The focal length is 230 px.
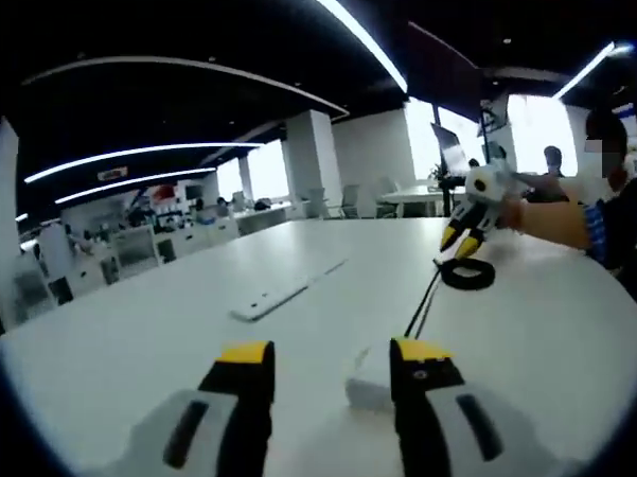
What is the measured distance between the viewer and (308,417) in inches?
5.12

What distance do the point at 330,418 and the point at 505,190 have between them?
1.340 ft

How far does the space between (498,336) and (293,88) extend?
3.88 metres

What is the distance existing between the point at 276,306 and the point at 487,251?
1.391ft

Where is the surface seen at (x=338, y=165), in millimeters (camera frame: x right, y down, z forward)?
(502, -1842, 5447)

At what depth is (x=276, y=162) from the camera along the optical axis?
19.049ft

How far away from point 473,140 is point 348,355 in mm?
4447

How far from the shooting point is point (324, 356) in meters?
0.20

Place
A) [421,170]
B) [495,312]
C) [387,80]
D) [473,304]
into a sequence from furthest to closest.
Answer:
[421,170], [387,80], [473,304], [495,312]

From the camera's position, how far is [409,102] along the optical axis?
396.5cm

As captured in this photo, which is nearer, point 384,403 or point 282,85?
point 384,403

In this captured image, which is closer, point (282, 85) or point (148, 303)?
point (148, 303)

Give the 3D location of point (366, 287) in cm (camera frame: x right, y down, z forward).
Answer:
(7.4, 7.7, 33.8)

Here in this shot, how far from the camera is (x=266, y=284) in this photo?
0.41 meters

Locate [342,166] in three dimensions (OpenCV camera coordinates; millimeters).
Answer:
(602, -1793, 5378)

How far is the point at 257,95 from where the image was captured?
3.25 meters

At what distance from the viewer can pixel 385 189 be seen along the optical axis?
3228 mm

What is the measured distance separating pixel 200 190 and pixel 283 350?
17.541 feet

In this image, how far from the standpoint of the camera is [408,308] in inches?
10.11

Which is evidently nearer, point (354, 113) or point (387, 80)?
point (387, 80)

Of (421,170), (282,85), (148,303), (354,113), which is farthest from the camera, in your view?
(354,113)

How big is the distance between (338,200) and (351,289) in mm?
4731

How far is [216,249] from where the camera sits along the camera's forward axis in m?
0.83
